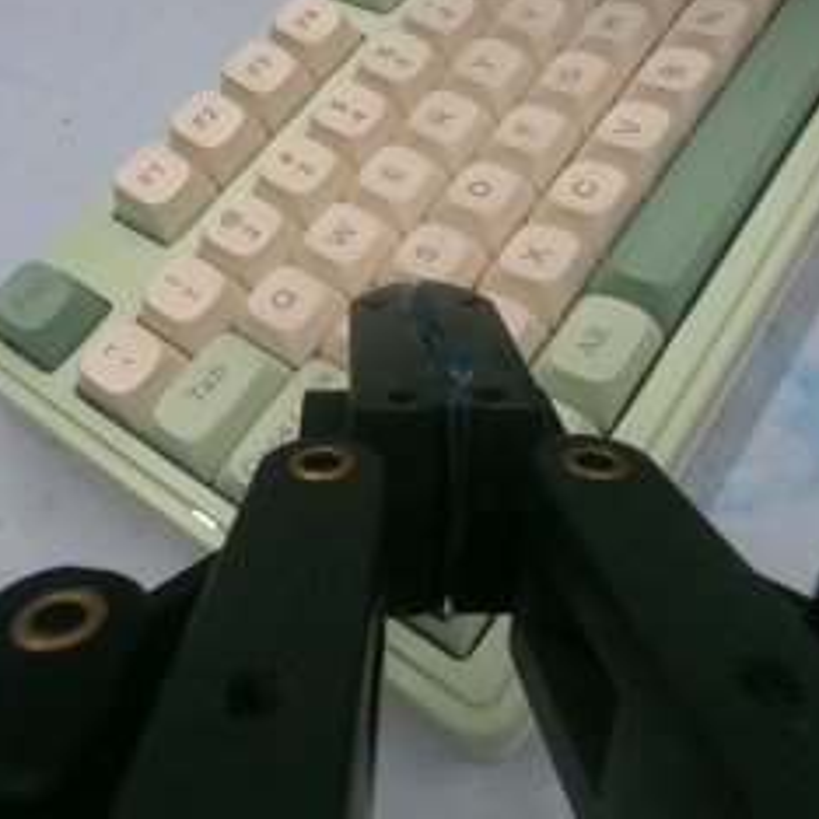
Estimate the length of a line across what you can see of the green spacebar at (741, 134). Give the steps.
Real size ≈ 1.7 cm
Endpoints: (709, 114), (780, 159)
Apparent size = √((780 − 709)² + (159 − 114)²) = 84 px
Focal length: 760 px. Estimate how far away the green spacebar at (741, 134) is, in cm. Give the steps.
Depth = focal length × real size / apparent size = 760 × 1.7 / 84 = 15.4 cm
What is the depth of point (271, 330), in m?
0.149
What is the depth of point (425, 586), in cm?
8.5
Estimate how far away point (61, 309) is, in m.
0.156
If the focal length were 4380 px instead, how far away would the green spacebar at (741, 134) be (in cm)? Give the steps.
Depth = focal length × real size / apparent size = 4380 × 1.7 / 84 = 88.6 cm
